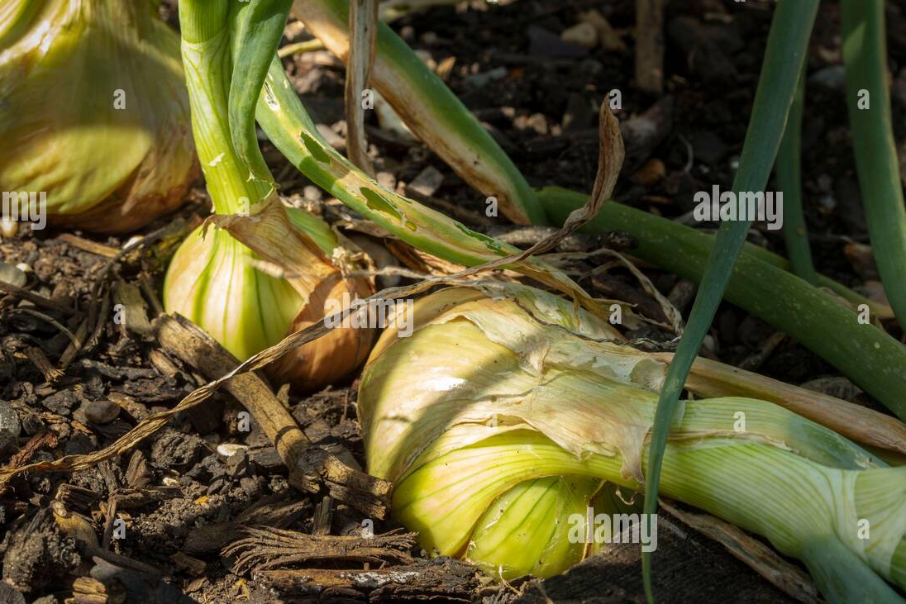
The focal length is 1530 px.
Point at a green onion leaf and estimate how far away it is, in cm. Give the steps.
Position in the image: (794, 191)
Endpoints: (801, 277), (803, 71)
Apparent size = √((803 - 801)² + (277 - 71)²) = 206 px
Real size ≈ 6.9 cm
Depth = focal length × real size / apparent size = 1530 × 6.9 / 206 = 51.2 cm
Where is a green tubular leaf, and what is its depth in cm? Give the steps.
Position in the image: (373, 194)
Endpoints: (257, 111), (589, 301)
Apparent size = √((589 - 257)² + (301 - 111)²) = 383 px
Real size ≈ 11.6 cm
Depth = focal length × real size / apparent size = 1530 × 11.6 / 383 = 46.3 cm
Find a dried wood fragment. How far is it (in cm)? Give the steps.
Position in the image: (276, 423)
Endpoints: (160, 318), (382, 517)
Apparent size = √((382 - 160)² + (517 - 318)²) = 298 px
Real size ≈ 9.1 cm
Depth = focal length × real size / apparent size = 1530 × 9.1 / 298 = 46.7 cm
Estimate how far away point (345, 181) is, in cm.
46.3
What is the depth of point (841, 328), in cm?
46.0
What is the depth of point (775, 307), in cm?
47.7
